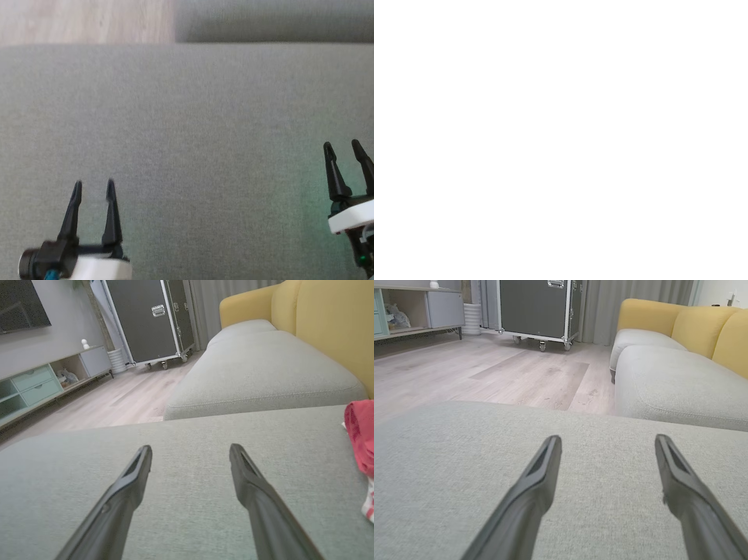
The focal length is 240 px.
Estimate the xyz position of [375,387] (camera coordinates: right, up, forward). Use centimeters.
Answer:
(-99.2, 17.5, 146.2)

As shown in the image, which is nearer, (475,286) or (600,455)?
(600,455)

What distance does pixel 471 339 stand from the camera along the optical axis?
2.929m

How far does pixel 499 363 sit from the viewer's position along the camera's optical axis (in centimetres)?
205.7

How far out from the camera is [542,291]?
7.766 feet

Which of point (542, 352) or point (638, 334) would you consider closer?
point (638, 334)

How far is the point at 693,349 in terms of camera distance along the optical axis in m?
1.731

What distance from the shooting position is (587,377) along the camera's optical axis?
6.318 feet

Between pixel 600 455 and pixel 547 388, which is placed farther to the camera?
pixel 547 388

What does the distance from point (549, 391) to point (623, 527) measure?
1.404 m

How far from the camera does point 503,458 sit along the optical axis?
0.977 ft

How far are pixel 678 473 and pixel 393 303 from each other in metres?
2.868

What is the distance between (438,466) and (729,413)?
2.094 ft

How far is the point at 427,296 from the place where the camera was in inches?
88.46

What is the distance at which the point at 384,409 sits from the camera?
4.059ft

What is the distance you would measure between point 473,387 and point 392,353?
100.3 centimetres

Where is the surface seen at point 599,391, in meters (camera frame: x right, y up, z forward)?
(0.262, 0.197, 1.639)

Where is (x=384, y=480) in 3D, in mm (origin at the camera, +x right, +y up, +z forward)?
(-175, -62, 268)

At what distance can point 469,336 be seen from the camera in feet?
9.930

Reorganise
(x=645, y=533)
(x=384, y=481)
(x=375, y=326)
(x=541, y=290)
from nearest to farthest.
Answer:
(x=645, y=533) < (x=384, y=481) < (x=375, y=326) < (x=541, y=290)

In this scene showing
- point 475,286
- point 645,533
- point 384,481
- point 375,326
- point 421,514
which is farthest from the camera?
point 475,286

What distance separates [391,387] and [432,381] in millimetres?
204

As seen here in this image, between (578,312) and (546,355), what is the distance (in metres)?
0.988
